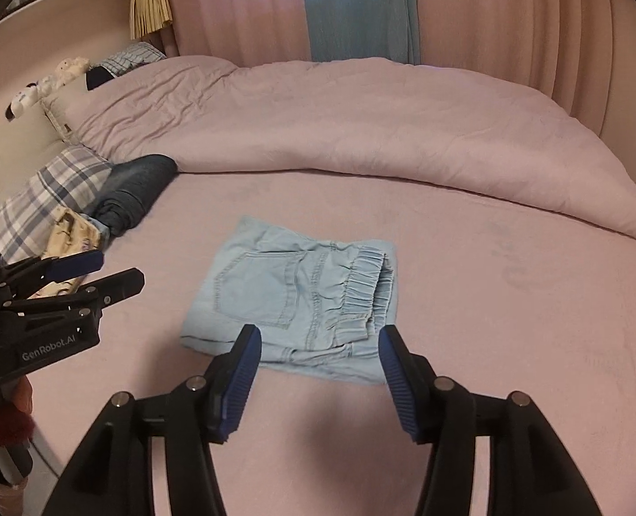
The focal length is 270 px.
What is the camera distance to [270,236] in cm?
40.2

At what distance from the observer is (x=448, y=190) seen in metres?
0.437

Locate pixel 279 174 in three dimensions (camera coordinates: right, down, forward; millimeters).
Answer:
(-77, -167, 526)

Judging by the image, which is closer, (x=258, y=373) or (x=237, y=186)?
(x=258, y=373)

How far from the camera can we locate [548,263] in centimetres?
30.8

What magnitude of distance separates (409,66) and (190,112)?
0.796 metres

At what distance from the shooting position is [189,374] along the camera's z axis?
270mm

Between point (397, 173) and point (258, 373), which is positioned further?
point (397, 173)

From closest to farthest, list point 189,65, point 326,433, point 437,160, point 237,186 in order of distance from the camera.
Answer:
point 326,433 → point 437,160 → point 237,186 → point 189,65

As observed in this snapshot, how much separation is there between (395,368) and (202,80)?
1214mm

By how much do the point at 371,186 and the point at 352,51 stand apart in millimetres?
902

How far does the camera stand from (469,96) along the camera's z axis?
1.919ft

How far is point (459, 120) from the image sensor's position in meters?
0.471

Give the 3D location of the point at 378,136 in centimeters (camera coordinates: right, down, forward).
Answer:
(10.7, -21.7, 44.6)

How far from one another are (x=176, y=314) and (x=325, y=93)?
67.1 cm

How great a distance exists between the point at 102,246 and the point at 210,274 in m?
0.324

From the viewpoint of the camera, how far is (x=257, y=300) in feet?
1.090

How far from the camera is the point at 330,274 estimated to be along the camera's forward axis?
0.320 m

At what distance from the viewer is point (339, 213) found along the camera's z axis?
16.84 inches

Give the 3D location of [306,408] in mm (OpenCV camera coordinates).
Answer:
(-12, 148, 240)

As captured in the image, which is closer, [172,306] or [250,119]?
[172,306]

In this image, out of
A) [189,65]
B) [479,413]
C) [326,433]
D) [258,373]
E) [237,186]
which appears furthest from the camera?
[189,65]

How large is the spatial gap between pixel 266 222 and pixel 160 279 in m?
0.194
